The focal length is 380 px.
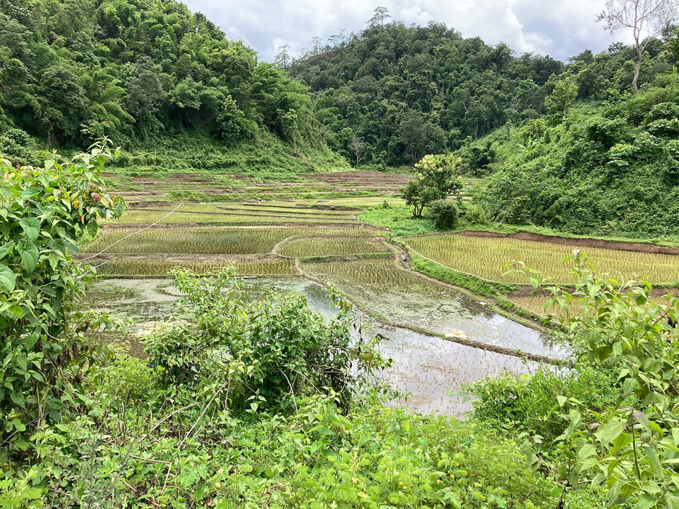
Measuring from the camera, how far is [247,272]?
12062mm

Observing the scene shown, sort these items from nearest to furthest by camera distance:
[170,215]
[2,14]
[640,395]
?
1. [640,395]
2. [170,215]
3. [2,14]

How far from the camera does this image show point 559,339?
23.0 feet

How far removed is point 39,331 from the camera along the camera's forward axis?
84.6 inches

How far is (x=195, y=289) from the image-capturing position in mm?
3945

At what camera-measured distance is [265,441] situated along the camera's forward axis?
8.00ft

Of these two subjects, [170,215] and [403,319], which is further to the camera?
[170,215]

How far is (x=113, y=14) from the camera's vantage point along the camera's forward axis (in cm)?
4100

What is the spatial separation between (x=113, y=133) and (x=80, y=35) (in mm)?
13145

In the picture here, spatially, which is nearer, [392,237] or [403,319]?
[403,319]

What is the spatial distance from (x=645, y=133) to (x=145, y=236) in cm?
2190

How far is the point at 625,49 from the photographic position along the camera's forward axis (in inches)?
1687

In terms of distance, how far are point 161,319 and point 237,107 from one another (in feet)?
123

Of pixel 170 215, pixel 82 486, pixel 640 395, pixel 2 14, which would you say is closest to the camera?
pixel 640 395

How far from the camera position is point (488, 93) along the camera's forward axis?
56875mm

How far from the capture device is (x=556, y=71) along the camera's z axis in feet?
193

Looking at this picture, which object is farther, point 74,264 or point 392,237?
point 392,237

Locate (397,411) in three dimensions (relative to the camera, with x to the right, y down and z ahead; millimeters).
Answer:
(425, 1162, 2797)

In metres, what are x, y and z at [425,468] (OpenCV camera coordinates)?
(0.47, 1.18, 2.09)

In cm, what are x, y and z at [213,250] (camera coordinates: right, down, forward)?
(-471, -13, 1411)

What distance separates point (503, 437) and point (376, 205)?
2154 cm

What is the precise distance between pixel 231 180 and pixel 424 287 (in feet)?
76.3

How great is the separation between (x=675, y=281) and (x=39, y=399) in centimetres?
1328
